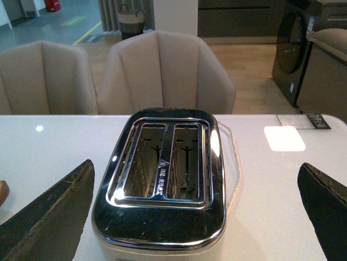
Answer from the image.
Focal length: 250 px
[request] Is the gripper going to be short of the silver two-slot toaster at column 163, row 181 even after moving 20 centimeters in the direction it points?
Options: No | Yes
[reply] No
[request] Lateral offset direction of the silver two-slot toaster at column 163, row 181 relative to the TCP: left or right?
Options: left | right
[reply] left
